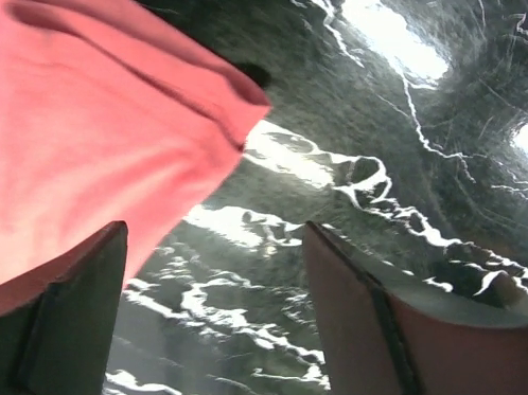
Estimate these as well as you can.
Project the fingertip-to-red cloth at pixel x=46, y=112 vector onto the approach axis: how long is it, in cm? Roughly is fine. Spell it out.
Seven centimetres
Is the red cloth at pixel x=46, y=112 leftward or rightward of the gripper?
Left
